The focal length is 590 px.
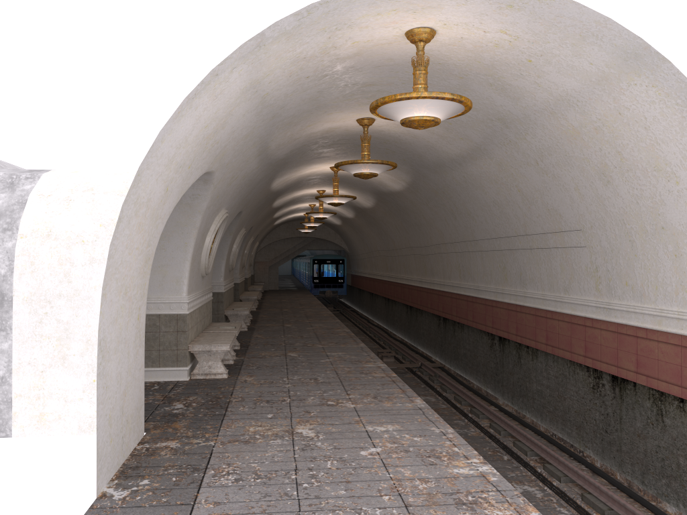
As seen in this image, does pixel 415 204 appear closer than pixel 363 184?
Yes

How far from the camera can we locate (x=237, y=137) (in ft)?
23.3

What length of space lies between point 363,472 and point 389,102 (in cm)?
330

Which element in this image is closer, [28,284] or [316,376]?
[28,284]

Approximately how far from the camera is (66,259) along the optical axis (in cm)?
599

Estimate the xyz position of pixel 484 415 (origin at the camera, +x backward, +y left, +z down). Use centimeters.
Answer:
(-1040, -247, 276)

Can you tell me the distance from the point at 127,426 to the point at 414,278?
1392 cm

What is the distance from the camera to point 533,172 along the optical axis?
8435 mm

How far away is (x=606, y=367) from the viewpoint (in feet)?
25.5

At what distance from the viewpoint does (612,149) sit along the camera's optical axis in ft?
21.4

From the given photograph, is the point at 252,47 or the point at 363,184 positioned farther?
the point at 363,184

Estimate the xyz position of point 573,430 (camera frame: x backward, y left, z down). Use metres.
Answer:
(-8.84, -3.41, 2.57)

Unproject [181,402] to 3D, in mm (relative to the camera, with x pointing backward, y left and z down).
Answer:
(-7369, 2007, 1791)

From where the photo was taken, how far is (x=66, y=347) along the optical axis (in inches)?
234

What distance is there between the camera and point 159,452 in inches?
214

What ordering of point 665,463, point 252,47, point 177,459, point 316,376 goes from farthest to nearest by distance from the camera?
point 316,376 → point 665,463 → point 177,459 → point 252,47

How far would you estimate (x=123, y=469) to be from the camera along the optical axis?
16.4 ft

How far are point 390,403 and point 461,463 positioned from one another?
220 cm

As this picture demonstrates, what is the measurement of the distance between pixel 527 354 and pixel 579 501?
3784mm

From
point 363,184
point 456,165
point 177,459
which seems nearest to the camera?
point 177,459

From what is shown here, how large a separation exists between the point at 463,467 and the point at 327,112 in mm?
5442

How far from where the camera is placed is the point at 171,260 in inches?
341

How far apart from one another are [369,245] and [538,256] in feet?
54.1
